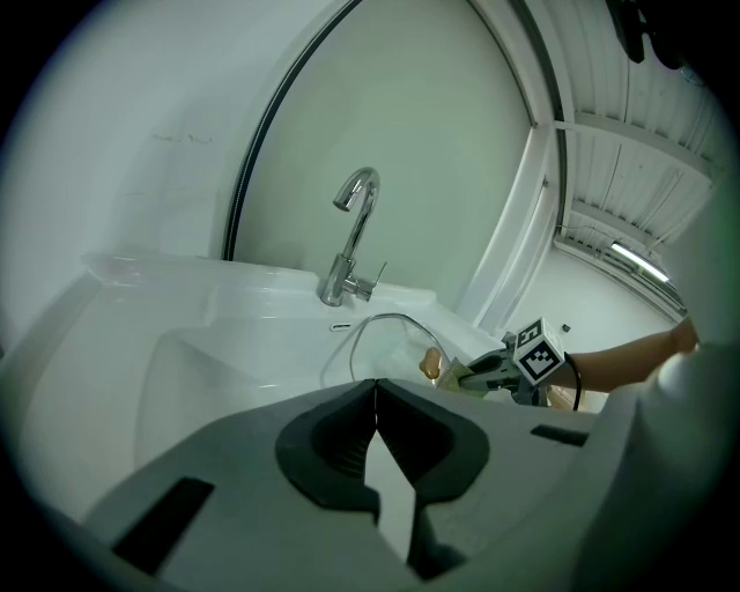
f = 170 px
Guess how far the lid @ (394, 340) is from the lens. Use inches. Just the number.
19.3
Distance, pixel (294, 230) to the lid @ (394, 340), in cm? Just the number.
42.2
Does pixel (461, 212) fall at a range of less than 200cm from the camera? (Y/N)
Y
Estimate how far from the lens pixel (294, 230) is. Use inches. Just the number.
17.6
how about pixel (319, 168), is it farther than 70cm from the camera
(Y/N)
N
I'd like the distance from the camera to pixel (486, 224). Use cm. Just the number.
106.9
